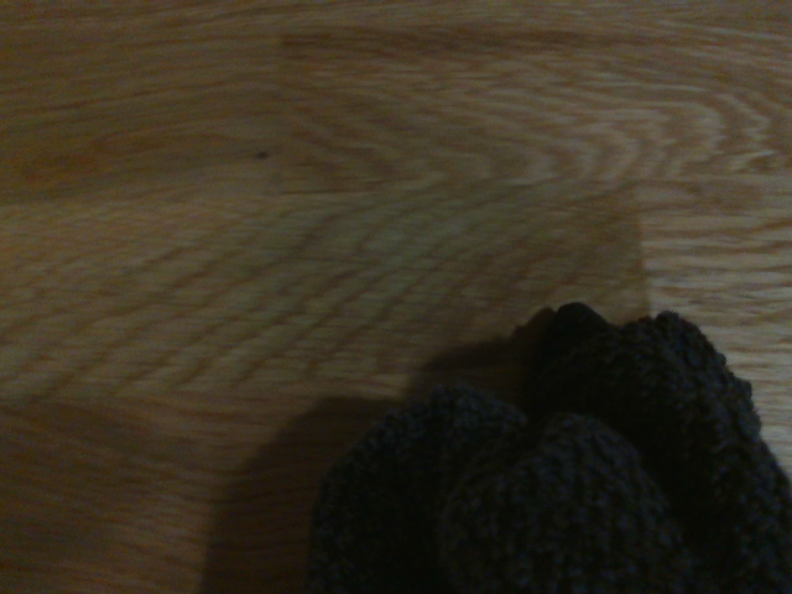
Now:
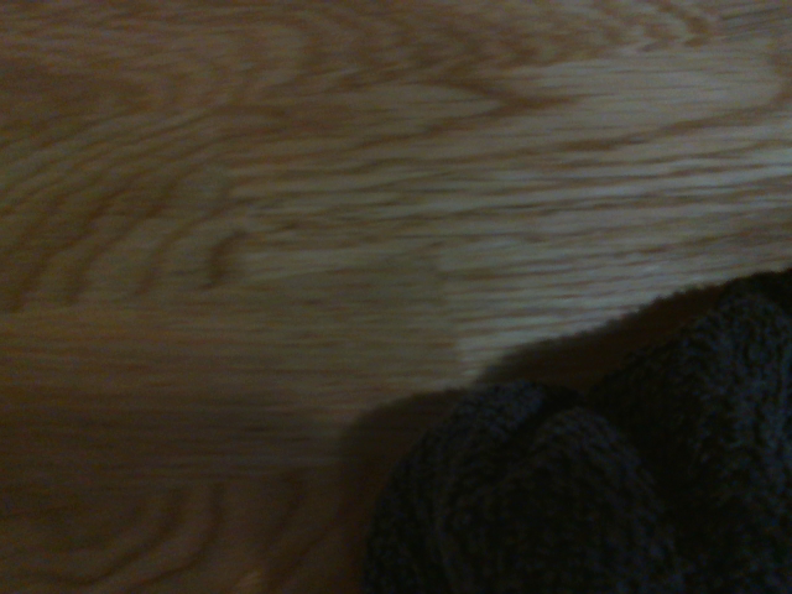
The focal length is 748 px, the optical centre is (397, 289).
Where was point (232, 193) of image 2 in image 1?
[642, 269]
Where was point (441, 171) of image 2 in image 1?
out of view
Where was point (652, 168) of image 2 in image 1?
out of view
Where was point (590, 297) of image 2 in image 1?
out of view
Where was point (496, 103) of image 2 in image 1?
out of view
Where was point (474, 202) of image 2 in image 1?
out of view
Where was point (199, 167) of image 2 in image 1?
[610, 242]
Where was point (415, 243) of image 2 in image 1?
out of view
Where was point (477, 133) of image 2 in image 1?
out of view
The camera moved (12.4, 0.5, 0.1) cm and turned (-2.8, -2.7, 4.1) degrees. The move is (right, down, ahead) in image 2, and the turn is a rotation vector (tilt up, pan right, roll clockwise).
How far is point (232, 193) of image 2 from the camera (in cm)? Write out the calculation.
Same point in image 1: (642, 269)
Lens distortion: small
With the camera's turn undone = (642, 269) rotated by (2.8, 2.7, -4.1) degrees = (679, 213)
Parallax in x = 679 - 232 = 447 px
Pixels from centre = 679 - 397 = 282 px
Depth = (focal length * move right - pixels from centre * move ahead) / parallax = (748 * 12.4 - 282 * 0.1) / 447 = (9275.2 - 28.2) / 447 = 9247 / 447 = 20.7 cm
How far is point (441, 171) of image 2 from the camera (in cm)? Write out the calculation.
Same point in image 1: out of view, so can't triangulate
Depth by eye ~ 21.1 cm
